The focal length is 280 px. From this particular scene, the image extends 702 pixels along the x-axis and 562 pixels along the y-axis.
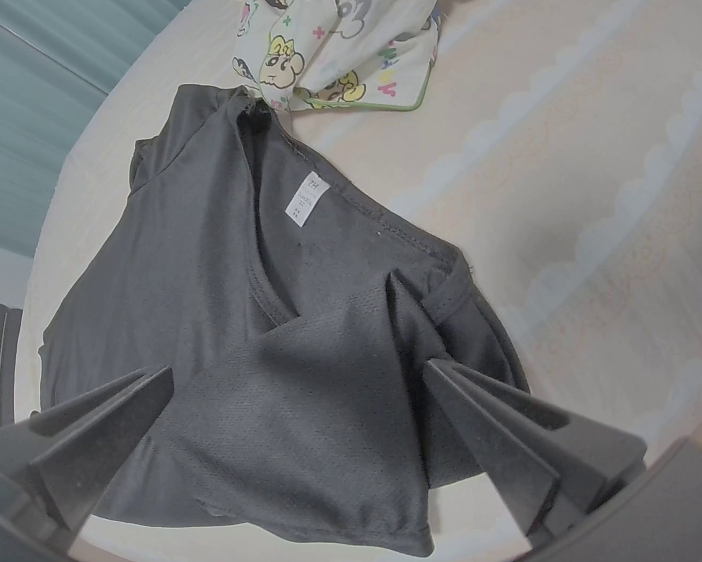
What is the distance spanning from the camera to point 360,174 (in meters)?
0.16

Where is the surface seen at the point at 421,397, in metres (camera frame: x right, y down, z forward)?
(0.029, 0.046, 0.110)

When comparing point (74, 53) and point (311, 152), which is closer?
point (311, 152)

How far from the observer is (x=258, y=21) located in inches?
5.75

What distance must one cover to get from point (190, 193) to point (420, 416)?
235 mm

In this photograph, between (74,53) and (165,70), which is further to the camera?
(74,53)

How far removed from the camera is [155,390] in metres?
0.08

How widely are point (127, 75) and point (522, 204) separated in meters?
1.28

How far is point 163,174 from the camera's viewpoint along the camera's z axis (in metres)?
0.24

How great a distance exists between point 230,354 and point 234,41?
40.4 cm

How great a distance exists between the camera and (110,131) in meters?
0.46

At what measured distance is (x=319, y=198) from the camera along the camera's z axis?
0.520 feet

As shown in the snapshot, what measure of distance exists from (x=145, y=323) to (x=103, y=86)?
5.208 feet

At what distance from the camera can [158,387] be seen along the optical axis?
78 mm

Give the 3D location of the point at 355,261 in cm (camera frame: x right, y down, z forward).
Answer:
(0.3, -1.0, 14.4)

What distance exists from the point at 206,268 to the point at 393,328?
0.14 meters

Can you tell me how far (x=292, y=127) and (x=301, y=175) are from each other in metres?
0.05

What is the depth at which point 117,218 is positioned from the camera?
280 millimetres

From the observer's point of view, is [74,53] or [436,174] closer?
[436,174]

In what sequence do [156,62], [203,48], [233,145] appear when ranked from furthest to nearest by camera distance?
1. [156,62]
2. [203,48]
3. [233,145]

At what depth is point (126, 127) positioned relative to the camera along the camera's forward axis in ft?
1.27

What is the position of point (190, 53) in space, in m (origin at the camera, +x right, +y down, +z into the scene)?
(-0.281, -0.412, 0.343)

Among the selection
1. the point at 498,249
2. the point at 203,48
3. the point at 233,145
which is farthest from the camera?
the point at 203,48
